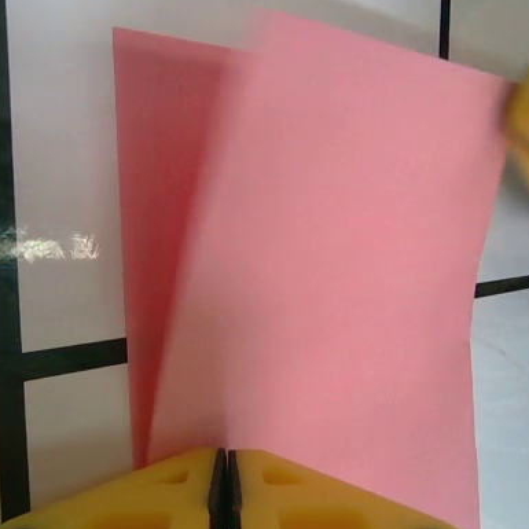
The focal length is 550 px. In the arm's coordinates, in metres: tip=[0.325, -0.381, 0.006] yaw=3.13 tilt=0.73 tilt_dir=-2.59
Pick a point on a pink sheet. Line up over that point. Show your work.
Pink sheet: pixel (309, 313)
Where the gripper would land: (216, 467)
Offset right in the picture ≈ 0.020 m
Offset up in the picture ≈ 0.025 m
Picture right, in the arm's axes = (cos(yaw), sin(yaw)) = (cos(3.13), sin(3.13)) = (-1.000, 0.012)
Picture up, in the arm's axes = (-sin(yaw), cos(yaw)) = (-0.012, -1.000)
Move = offset right × picture right + offset up × picture up = 0.020 × (-1.000, 0.012) + 0.025 × (-0.012, -1.000) = (-0.020, -0.025) m
Target = tip + move = (0.325, -0.381) + (-0.020, -0.025) = (0.305, -0.406) m
Distance to move = √((-0.020)² + (-0.025)²) = 0.032 m
Lined up before the move (within 0.02 m)? 0.032 ≥ 0.02, so no
